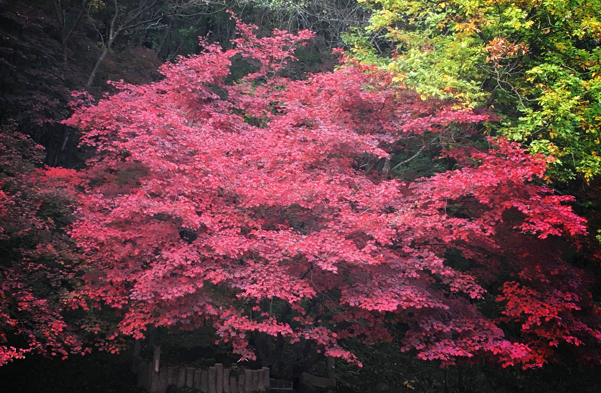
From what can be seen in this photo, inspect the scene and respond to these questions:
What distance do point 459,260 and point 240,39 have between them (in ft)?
26.4

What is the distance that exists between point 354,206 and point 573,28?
5185 millimetres

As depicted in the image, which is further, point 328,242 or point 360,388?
point 360,388

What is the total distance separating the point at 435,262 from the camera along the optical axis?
25.5 feet

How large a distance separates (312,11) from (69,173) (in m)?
10.6

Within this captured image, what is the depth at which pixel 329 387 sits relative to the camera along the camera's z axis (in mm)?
10430

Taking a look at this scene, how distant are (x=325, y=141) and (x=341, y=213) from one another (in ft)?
5.40

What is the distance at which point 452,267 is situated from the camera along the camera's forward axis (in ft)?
40.2

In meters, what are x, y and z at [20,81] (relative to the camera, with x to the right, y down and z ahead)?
(-7.47, -3.07, 12.31)

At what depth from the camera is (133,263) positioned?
8.39 m

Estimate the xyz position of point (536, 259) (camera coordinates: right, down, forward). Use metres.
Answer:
(4.57, 1.21, 8.94)

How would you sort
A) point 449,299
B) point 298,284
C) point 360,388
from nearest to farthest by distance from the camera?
point 298,284
point 449,299
point 360,388

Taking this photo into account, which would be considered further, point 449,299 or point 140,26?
point 140,26

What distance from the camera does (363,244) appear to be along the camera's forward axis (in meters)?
8.53

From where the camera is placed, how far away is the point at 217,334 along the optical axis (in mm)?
8758

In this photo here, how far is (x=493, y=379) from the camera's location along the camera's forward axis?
41.4ft

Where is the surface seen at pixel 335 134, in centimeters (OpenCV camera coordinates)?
(65, -114, 855)

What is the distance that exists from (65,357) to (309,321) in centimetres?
419

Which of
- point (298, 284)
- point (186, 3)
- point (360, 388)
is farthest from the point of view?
point (186, 3)

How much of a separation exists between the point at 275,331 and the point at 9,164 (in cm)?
593

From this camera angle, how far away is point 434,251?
9016 mm

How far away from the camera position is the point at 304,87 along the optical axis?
33.9 feet

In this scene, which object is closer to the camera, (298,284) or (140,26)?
(298,284)
